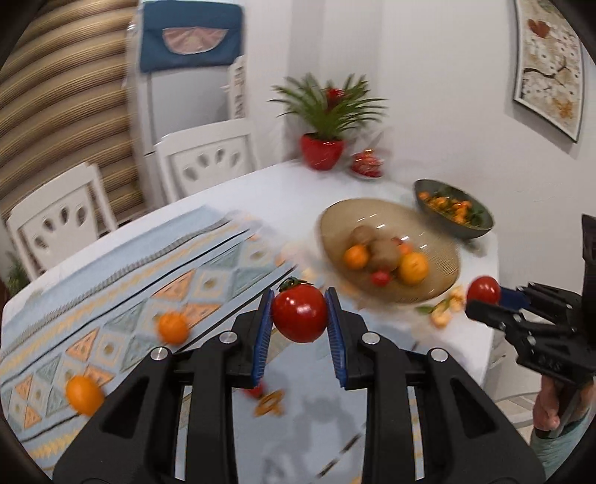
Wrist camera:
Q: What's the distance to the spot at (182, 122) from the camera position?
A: about 94 cm
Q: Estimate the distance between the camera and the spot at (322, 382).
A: about 24 cm
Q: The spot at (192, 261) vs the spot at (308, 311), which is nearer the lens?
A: the spot at (308, 311)
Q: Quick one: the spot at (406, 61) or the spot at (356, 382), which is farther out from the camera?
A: the spot at (406, 61)
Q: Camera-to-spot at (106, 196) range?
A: about 125 cm
